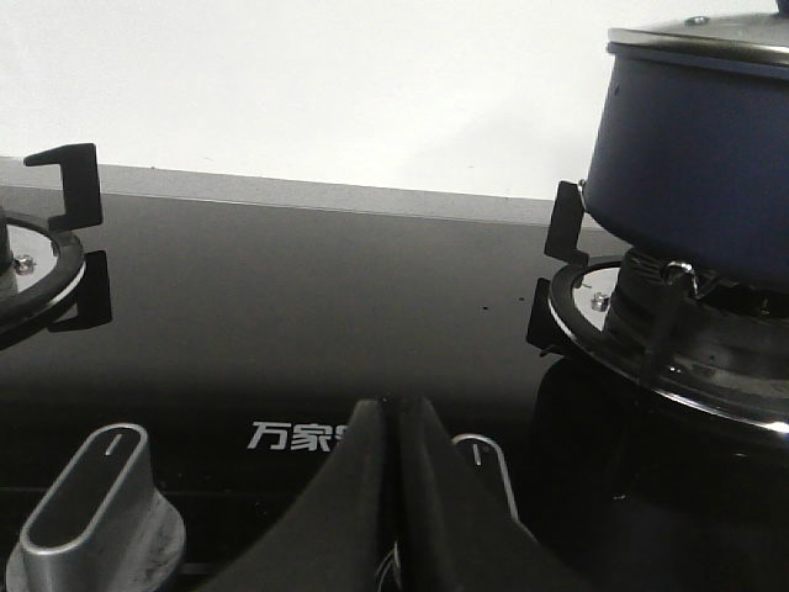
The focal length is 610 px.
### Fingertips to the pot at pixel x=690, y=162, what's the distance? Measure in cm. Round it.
~20 cm

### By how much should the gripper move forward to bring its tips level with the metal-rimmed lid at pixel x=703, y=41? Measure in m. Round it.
~0.15 m

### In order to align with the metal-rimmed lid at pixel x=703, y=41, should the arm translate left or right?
right

